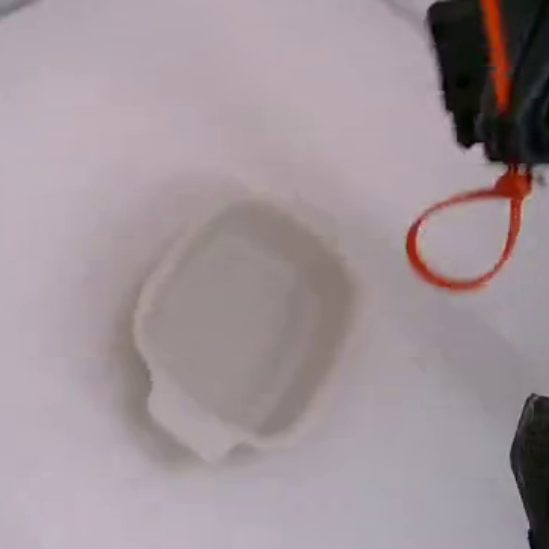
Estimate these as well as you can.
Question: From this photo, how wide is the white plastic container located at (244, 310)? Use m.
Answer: Probably around 0.145 meters.

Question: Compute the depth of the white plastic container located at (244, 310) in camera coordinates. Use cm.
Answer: I'd estimate 46.0 centimeters.

